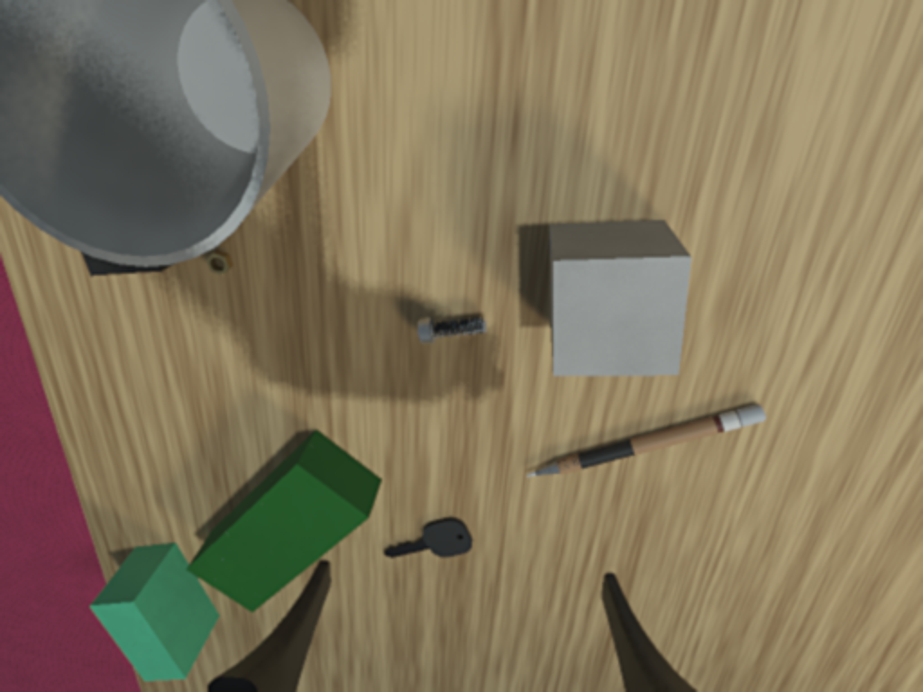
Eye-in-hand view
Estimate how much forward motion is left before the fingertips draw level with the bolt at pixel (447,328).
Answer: 11.4 cm.
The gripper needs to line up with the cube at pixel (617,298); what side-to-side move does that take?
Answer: Right by 5.3 cm.
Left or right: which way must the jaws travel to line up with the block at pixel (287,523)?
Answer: Left.
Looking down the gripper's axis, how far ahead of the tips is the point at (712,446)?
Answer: 12.6 cm.
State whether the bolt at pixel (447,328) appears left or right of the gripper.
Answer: Left.
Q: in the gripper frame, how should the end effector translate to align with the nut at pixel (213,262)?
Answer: Left by 12.1 cm and up by 7.6 cm.
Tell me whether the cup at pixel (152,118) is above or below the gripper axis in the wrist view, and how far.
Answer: Up by 13.5 cm.
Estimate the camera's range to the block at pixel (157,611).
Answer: 34.6 cm.
